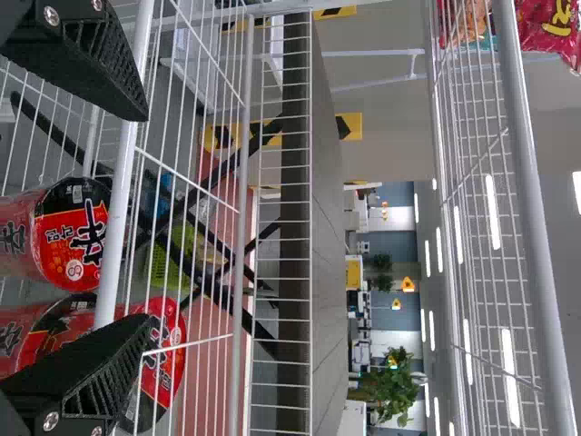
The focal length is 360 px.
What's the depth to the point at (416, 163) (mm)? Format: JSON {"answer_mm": 1952}
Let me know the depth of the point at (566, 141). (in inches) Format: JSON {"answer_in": 65.6}
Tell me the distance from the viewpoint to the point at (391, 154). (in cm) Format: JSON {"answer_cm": 185.3}
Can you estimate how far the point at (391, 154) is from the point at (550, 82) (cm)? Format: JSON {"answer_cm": 71.6}
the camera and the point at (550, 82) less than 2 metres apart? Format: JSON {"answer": true}
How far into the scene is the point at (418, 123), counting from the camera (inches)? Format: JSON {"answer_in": 60.8}
